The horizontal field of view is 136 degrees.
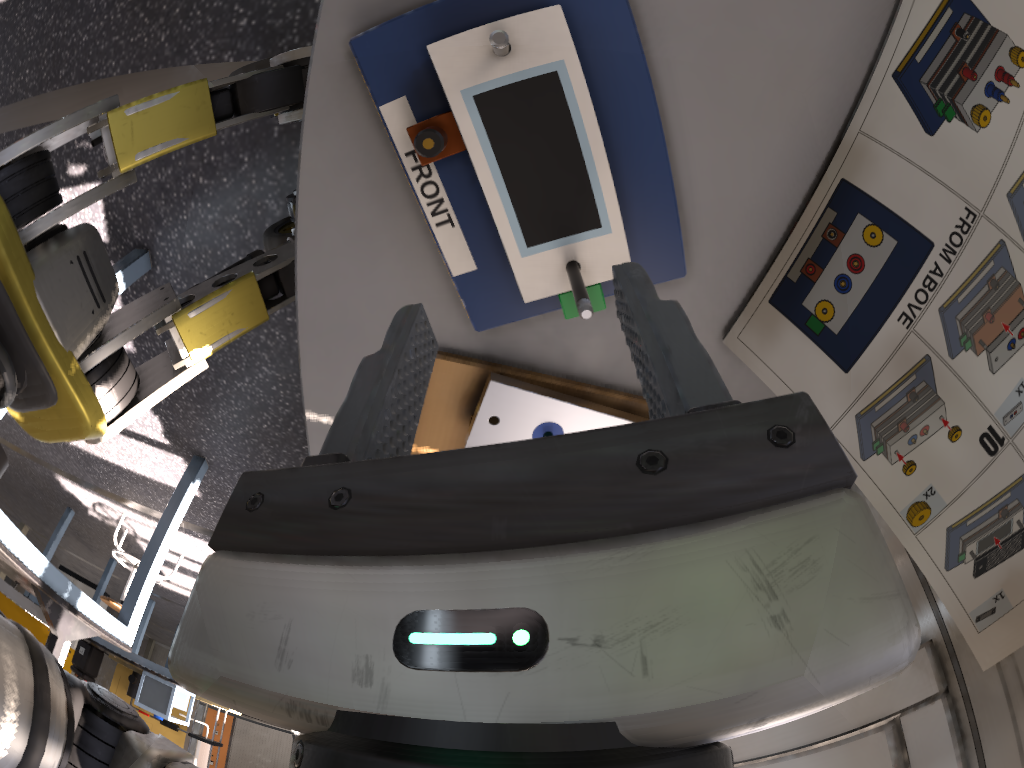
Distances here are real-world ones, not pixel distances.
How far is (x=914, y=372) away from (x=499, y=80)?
0.254 m

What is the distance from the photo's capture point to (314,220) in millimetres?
219

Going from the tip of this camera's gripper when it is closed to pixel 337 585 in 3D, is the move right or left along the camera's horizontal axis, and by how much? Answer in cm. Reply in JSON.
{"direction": "left", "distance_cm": 2.8}

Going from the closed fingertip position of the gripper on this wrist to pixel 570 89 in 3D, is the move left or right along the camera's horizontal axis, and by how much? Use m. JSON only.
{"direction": "right", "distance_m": 0.021}

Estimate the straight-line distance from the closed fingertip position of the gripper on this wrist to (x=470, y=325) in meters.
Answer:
0.121

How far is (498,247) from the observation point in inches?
8.66

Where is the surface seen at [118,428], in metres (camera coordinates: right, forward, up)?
(-0.448, 0.345, -0.051)

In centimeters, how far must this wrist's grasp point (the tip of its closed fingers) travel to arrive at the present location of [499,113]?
8.4

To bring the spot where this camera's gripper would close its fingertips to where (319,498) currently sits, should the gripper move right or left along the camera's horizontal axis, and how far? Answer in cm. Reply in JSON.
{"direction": "left", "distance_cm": 3.6}

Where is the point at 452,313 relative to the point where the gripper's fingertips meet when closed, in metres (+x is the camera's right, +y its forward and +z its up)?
(-0.040, 0.111, 0.016)

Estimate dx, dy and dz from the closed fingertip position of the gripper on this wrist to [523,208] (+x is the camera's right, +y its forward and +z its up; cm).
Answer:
(0.2, 3.0, 5.0)

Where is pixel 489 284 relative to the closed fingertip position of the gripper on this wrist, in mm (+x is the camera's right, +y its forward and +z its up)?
(-15, 84, 28)

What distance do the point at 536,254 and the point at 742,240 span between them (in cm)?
13.5

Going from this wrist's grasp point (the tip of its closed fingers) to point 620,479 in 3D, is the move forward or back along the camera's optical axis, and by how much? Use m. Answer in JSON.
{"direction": "back", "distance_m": 0.092}

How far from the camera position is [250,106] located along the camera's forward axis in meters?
0.343

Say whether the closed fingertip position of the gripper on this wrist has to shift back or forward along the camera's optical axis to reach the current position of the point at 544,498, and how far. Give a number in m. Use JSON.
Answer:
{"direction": "back", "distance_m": 0.091}

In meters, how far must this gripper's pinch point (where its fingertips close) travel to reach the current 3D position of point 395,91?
0.125

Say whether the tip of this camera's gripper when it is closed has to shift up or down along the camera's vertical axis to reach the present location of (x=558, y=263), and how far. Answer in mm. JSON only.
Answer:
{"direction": "up", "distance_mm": 30}

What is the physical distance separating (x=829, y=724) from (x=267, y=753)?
915.8 cm

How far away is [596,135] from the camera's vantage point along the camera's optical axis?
15.9cm
